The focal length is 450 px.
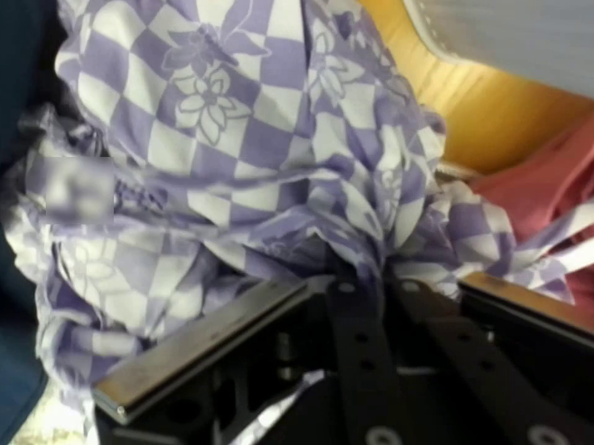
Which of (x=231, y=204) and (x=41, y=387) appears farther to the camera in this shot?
(x=41, y=387)

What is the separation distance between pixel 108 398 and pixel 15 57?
5.23 inches

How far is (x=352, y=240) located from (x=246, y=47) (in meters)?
0.067

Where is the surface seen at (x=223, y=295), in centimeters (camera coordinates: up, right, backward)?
(-2.3, -2.3, -14.1)

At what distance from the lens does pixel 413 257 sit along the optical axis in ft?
0.481

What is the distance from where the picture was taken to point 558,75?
0.391 ft

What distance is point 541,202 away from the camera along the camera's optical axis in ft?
0.625

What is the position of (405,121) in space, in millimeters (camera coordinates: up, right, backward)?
(30, 32, -137)

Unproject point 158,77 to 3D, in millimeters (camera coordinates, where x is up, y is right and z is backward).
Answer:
(44, -42, -137)

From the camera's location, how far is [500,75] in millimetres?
209

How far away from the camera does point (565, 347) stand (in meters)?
0.104

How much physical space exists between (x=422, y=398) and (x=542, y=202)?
134 mm

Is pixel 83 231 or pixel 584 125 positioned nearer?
pixel 83 231

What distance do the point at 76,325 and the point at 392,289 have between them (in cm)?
10.8

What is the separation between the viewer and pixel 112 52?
13.7cm

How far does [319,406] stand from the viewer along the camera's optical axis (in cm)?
8.3

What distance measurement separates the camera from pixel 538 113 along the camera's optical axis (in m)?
0.218

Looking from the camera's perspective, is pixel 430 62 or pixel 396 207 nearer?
pixel 396 207

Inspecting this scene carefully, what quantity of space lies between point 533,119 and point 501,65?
83mm

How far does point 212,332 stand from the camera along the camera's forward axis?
4.07 inches

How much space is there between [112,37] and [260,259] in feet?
0.266
